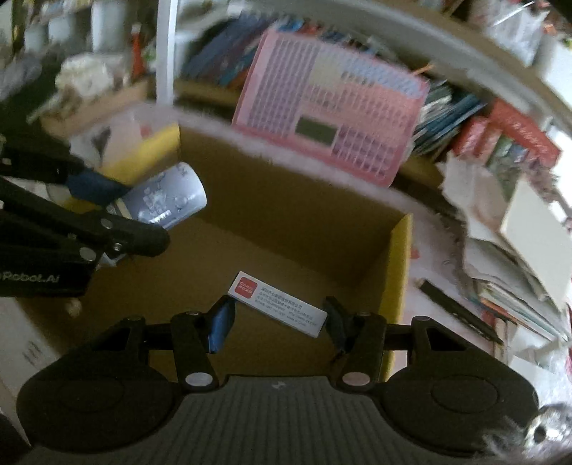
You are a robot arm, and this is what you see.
**Distance from camera to pixel (164,52) minus distance to pixel (407,65): what is it in mm? Digits only.**
59

**What depth does the camera see pixel (416,285) at in mm? Digits only.**
304

**Is distance camera to pixel (315,117) smaller than 630 mm? True or false?**
True.

**Compare the depth of pixel (266,264) and pixel (447,243); which is closer to the camera?**
pixel (266,264)

**camera to pixel (130,87) distance pls
Use mm. Digits only.**
477

**From pixel (130,87), how far is pixel (266,264) in mm? Digits only.**
533

**Give the 3D distance separating pixel (315,117) and pixel (407,65). Use mm. Digits only.**
213

